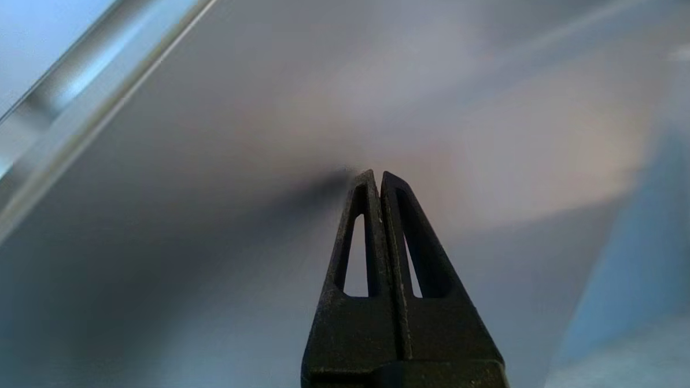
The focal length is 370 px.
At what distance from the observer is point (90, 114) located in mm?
334

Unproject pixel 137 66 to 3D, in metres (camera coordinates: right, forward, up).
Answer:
(-0.179, 0.322, 0.109)

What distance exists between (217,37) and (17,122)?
0.192m

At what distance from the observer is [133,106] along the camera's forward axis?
333mm

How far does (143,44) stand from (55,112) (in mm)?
103

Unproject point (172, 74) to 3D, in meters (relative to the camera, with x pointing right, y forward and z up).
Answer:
(-0.152, 0.329, 0.105)

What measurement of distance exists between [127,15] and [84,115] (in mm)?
99

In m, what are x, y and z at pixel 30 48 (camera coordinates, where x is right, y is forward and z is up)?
(-0.251, 0.300, 0.116)

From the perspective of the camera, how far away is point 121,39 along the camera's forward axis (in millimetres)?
312

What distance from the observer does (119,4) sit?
300mm

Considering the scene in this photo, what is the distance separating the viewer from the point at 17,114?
1.067 feet

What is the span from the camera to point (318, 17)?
1.087 feet

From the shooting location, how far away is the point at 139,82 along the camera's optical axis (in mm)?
327

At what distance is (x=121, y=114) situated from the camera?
331mm

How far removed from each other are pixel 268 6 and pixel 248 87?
2.76 inches

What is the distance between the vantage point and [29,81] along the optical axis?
1.028ft
